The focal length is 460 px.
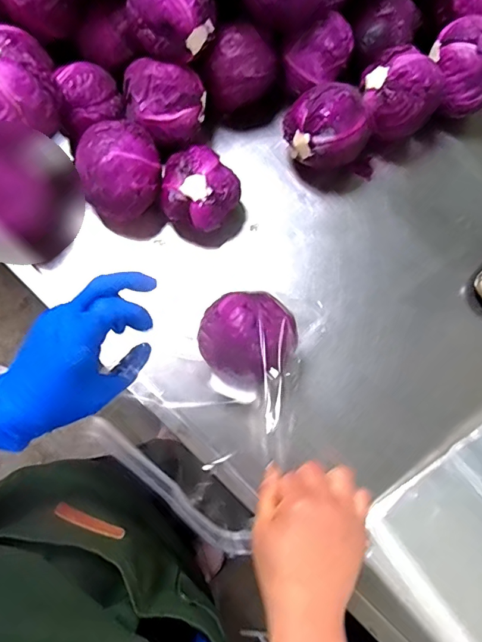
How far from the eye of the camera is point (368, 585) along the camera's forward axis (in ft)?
1.777

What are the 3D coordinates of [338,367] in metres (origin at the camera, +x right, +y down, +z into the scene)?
(0.130, 0.062, 0.615)

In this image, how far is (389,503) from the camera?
565 mm

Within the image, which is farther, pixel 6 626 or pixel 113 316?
pixel 113 316

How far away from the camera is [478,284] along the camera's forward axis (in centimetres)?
61.5

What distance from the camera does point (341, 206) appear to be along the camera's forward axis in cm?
66.4

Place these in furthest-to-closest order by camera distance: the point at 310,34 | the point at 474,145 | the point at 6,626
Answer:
the point at 474,145, the point at 310,34, the point at 6,626

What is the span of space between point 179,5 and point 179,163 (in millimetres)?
172

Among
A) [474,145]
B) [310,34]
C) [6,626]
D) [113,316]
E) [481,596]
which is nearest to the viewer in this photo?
[6,626]

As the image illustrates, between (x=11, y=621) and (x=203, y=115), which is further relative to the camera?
(x=203, y=115)

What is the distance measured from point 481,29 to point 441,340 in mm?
402

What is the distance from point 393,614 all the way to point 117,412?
0.396 meters

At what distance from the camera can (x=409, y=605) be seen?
53.5cm

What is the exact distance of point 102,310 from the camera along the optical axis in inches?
12.47

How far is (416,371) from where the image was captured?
0.613 metres

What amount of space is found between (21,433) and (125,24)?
1.736 feet

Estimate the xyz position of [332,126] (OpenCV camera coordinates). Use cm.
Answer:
(11.4, -24.3, 57.7)

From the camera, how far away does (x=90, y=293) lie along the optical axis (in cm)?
32.1

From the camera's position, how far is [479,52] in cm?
58.6

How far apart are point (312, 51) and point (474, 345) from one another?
0.445m

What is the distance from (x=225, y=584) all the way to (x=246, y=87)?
0.669 metres

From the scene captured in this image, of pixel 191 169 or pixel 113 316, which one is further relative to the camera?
pixel 191 169

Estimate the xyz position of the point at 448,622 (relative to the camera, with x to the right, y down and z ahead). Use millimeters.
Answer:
(242, 352, 538)
